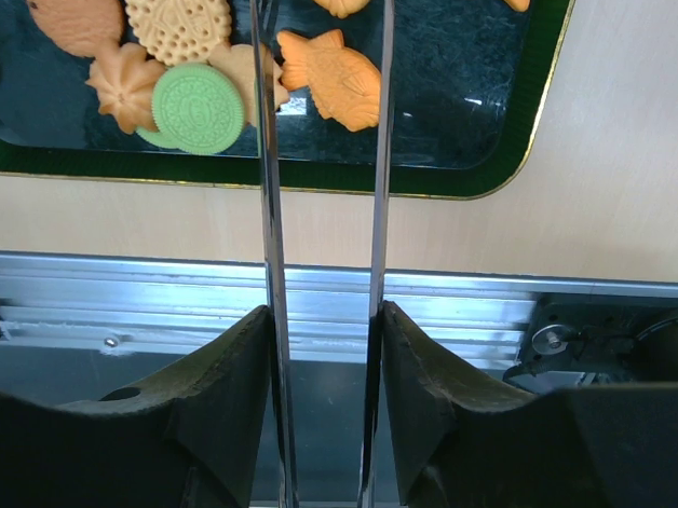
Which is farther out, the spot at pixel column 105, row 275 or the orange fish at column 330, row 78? The spot at pixel column 105, row 275 is the farther one.
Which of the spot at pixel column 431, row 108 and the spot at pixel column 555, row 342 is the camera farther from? The spot at pixel column 555, row 342 is further.
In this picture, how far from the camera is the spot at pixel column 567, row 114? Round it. Close to 23 centimeters.
